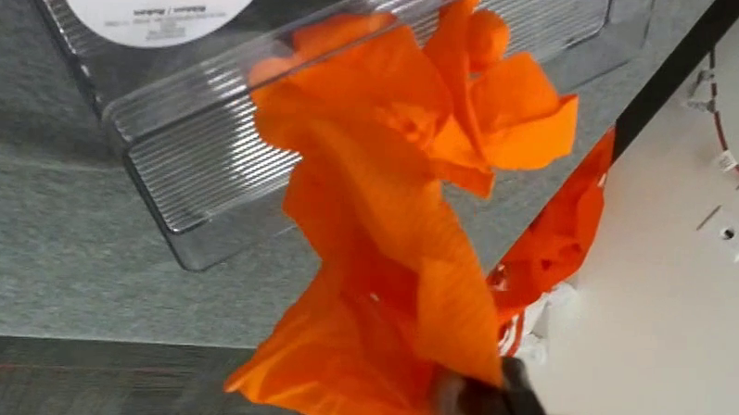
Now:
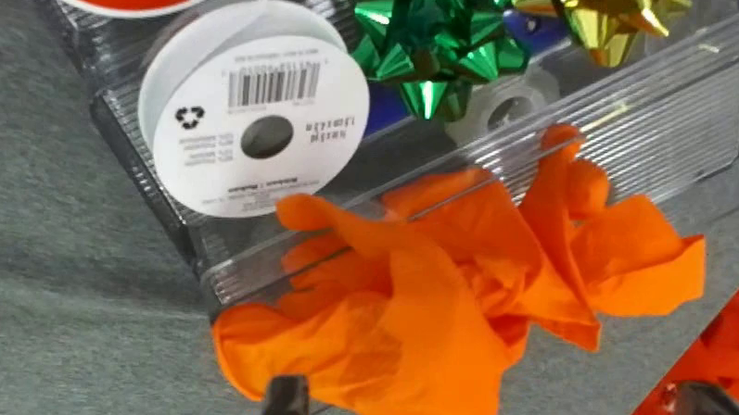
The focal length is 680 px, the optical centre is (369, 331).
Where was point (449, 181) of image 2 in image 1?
[358, 22]
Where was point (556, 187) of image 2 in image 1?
[458, 37]
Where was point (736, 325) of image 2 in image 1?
[556, 213]
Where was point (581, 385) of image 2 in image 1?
hidden
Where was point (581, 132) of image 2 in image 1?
out of view
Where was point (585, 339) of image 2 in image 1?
[480, 187]
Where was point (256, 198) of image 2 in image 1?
[161, 26]
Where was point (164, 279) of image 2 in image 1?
[38, 122]
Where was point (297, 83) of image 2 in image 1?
out of view
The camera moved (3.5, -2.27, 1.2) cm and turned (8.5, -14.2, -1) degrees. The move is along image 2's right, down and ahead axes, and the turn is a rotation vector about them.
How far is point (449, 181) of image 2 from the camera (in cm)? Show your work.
Same point in image 1: (358, 22)
Lens distortion: small
With the camera's turn undone = (358, 22) rotated by (-8.5, 14.2, 1) degrees = (530, 132)
Disparity in x = 530 - 449 = 81 px
Pixels from centre = 530 - 369 = 161 px
Depth = (focal length * move right - pixels from centre * move ahead) / disparity = (680 * 3.5 - 161 * 1.2) / 81 = (2380 - 193.2) / 81 = 2186.8 / 81 = 27.0 cm
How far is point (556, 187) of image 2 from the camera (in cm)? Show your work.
Same point in image 1: (458, 37)
Lens distortion: small
With the camera's turn undone = (458, 37) rotated by (-8.5, 14.2, 1) degrees = (634, 139)
Disparity in x = 634 - 556 = 78 px
Pixels from centre = 634 - 369 = 265 px
Depth = (focal length * move right - pixels from centre * move ahead) / disparity = (680 * 3.5 - 265 * 1.2) / 78 = (2380 - 318) / 78 = 2062 / 78 = 26.4 cm
